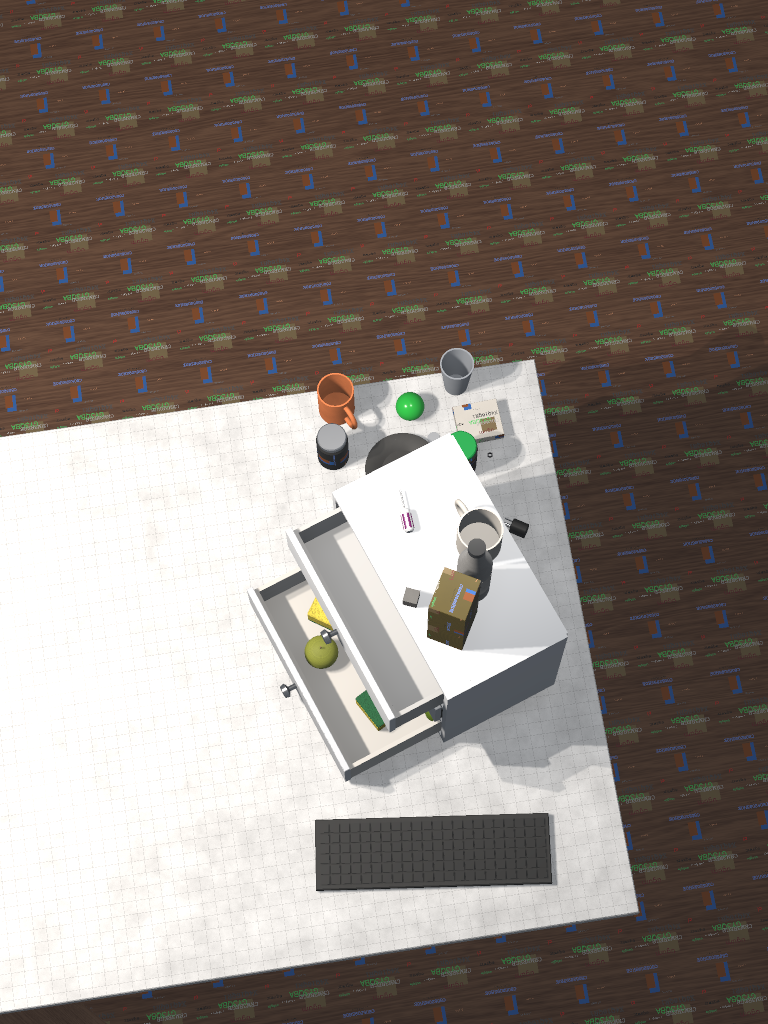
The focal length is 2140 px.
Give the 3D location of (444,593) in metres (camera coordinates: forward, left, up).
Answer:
(3.555, -0.100, -0.135)

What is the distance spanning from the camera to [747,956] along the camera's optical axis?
4.643 metres

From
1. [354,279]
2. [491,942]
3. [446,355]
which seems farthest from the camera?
[354,279]

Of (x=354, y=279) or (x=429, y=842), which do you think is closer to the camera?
(x=429, y=842)

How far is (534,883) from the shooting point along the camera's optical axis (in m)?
3.937

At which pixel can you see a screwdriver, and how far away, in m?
(406, 518), 3.783 m

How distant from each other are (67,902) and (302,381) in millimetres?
1571

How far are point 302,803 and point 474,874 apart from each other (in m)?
0.346

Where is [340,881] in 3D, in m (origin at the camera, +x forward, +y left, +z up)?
(3.938, 0.080, -0.679)

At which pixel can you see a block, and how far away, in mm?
(411, 597), 3731 mm

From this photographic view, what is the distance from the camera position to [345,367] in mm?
5077

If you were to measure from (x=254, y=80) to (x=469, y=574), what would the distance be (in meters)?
2.123

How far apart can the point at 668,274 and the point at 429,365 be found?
0.621 metres

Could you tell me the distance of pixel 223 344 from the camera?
5.098m

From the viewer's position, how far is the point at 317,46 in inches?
210.50

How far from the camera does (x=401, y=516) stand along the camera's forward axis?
12.436 feet

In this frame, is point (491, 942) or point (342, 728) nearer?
point (342, 728)

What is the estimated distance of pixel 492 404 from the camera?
13.829ft

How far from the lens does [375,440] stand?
422.2cm
